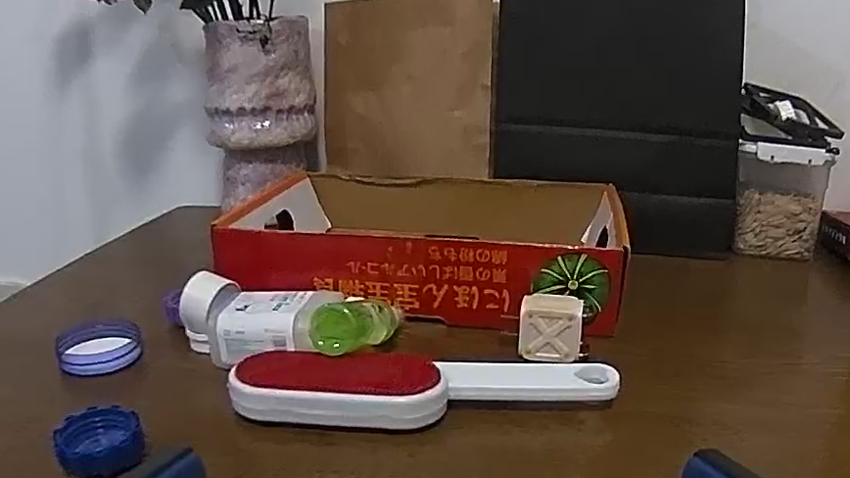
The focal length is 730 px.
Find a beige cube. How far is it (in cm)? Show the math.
Position in the image: (550, 330)
Edges: (518, 324), (582, 330)
Apparent span = sqrt((582 - 518)^2 + (330 - 324)^2) = 64 px
Actual span: about 4.5 cm
Depth = focal length * actual span / apparent span = 730 * 4.5 / 64 = 51.3 cm
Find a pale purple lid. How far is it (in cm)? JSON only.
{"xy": [100, 347], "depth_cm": 51.2}
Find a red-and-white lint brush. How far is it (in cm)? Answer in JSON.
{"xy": [406, 389], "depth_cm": 41.8}
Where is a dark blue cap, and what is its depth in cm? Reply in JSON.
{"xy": [100, 443], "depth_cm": 36.6}
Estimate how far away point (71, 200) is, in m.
1.03
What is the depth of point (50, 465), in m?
0.38
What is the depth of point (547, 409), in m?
0.45
